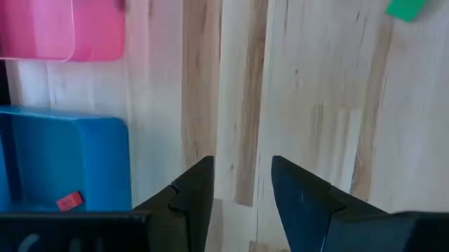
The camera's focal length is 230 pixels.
The green eraser @ (405,11) is on the left or the right of the end effector? Right
how much further forward from fingertips to the green eraser @ (405,11)
I need it in centimeters. Approx. 9.2 centimeters
